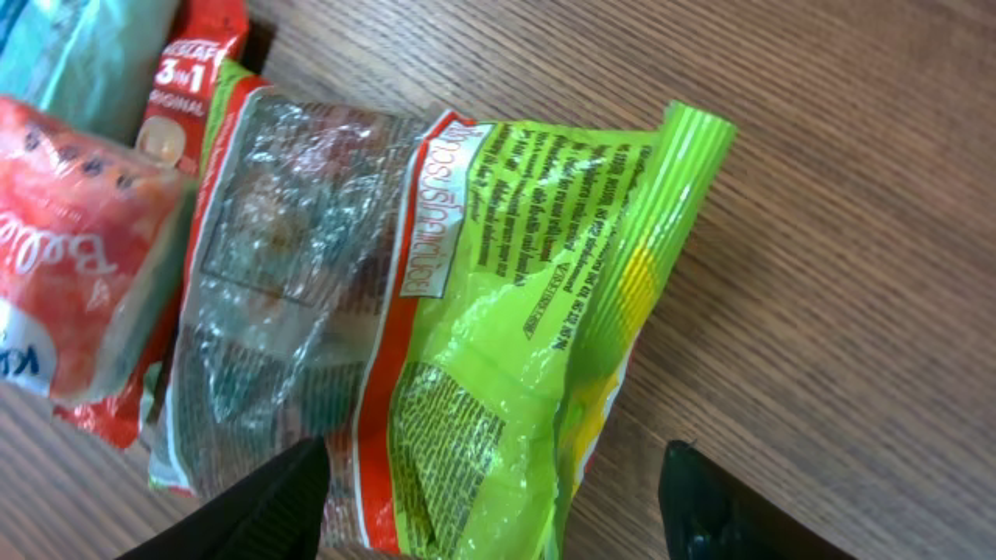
Query: What left-right and up-down translation of the end effector aligns it with the light blue wipes pack seen at [81, 45], leaving depth alone? Round it. Spell it out.
Result: thirteen centimetres to the left, seven centimetres up
Query: Would the gripper still be short of the light blue wipes pack seen at [81, 45] after advancing 15 centimetres in the direction it points? Answer yes or no.
Result: no
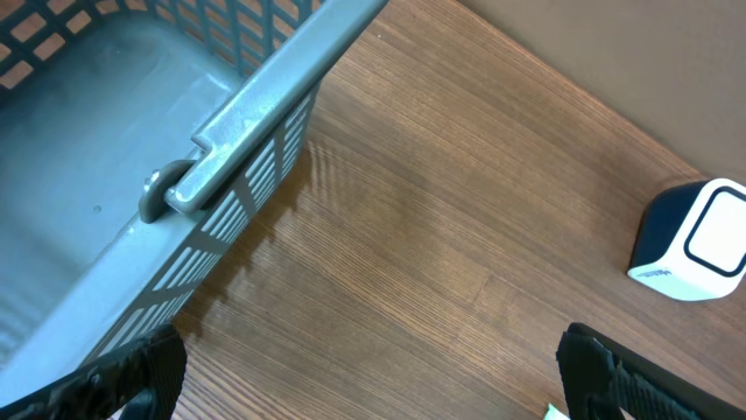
Query: What left-right and up-down translation of the end effector aligns it with the grey plastic basket seen at [125, 70], leaving depth alone? Round it. Spell it out.
Result: twenty-four centimetres to the left, three centimetres up
Query: Would the gripper still be short of the grey plastic basket seen at [125, 70] after advancing 80 centimetres in the direction it points? Answer yes or no.
Result: no
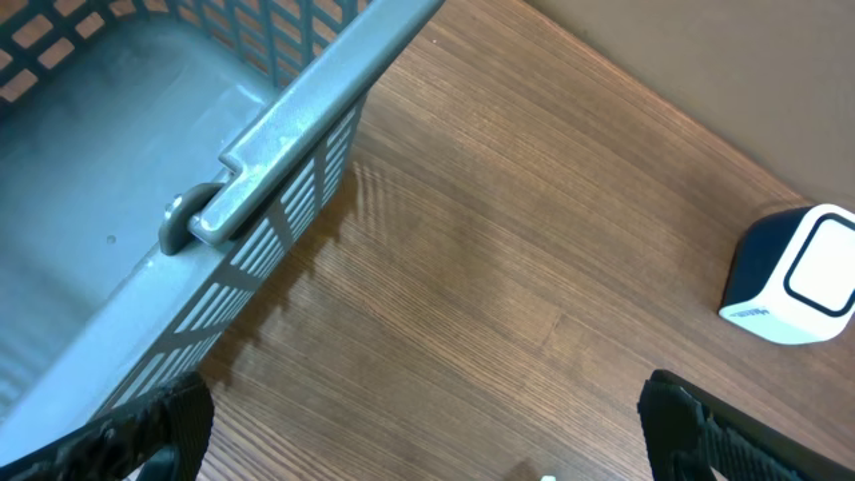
Query: What left-right and up-down translation of the end effector aligns it with the grey plastic basket seen at [143, 80], leaving depth alone? Round it. Spell it out.
Result: twenty-four centimetres to the left, three centimetres up
Query: Would the gripper still be short of the grey plastic basket seen at [143, 80] after advancing 20 centimetres in the direction it points? Answer yes or no.
Result: yes
